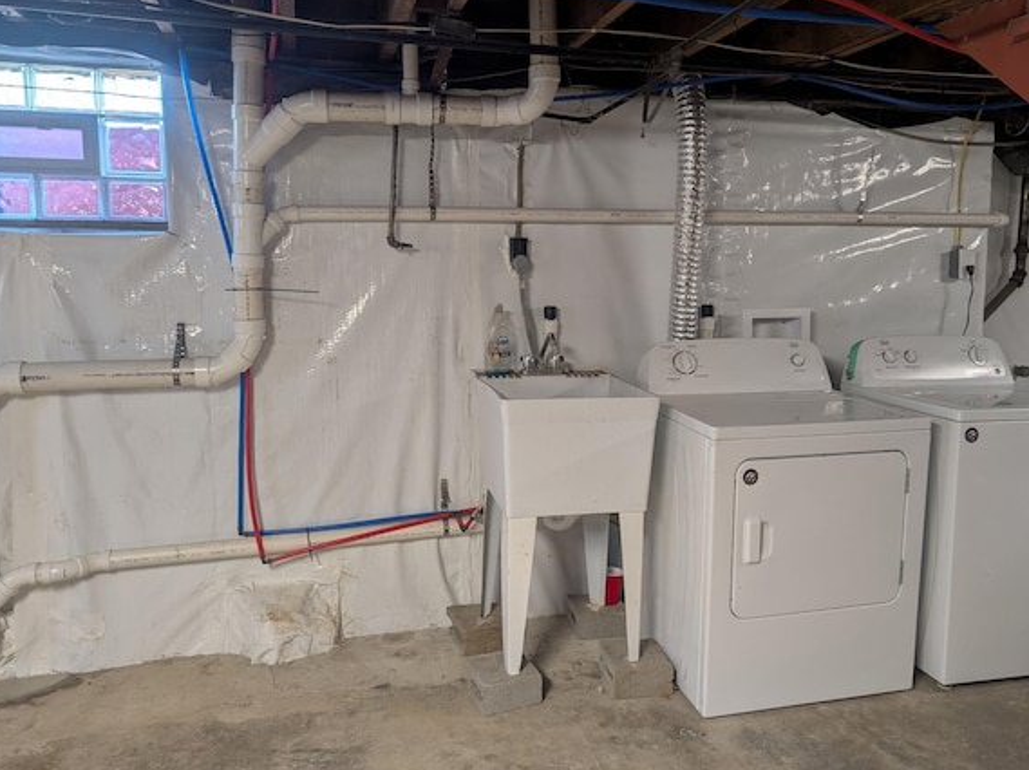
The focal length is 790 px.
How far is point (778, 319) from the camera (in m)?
3.174
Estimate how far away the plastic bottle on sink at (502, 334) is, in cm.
282.8
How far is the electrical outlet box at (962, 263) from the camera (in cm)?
331.1
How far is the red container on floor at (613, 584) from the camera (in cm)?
288.3
